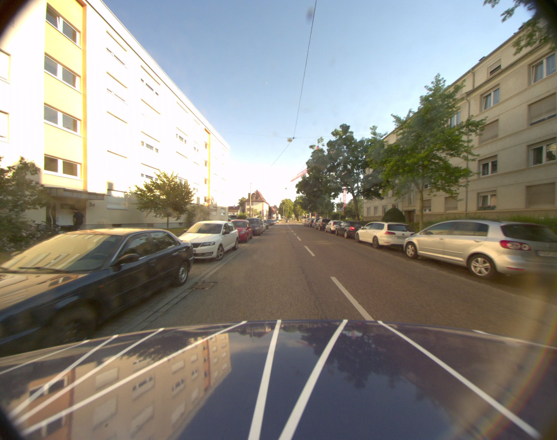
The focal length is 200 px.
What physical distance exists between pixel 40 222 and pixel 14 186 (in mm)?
3000

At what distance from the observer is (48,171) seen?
1274cm

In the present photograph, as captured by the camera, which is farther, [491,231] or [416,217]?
[416,217]

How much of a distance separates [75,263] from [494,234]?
9143 millimetres

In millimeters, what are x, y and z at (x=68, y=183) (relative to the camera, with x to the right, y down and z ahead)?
(-12671, -2304, 11721)

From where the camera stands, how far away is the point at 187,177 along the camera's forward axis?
24.2m

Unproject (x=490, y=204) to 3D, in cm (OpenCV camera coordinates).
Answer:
(1896, -157, 1756)

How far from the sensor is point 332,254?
835cm

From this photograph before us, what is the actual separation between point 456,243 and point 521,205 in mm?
16195

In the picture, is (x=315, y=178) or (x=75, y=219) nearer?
(x=75, y=219)

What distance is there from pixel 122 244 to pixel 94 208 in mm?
13847

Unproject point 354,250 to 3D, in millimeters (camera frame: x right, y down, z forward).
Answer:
(3548, 1347, 9233)

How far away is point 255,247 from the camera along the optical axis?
454 inches

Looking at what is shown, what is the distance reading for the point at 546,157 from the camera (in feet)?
49.9

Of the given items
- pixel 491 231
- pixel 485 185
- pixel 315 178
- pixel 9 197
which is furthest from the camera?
pixel 315 178

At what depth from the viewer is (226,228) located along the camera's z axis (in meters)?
8.70

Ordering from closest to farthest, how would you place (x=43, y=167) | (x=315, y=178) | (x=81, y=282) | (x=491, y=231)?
(x=81, y=282)
(x=491, y=231)
(x=43, y=167)
(x=315, y=178)

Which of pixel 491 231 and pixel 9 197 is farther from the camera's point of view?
pixel 9 197

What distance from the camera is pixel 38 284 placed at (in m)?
2.36

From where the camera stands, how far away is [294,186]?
30.6 metres

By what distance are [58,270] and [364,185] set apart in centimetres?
2506

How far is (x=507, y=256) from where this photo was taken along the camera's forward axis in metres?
4.58

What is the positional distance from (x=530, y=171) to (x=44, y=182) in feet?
103
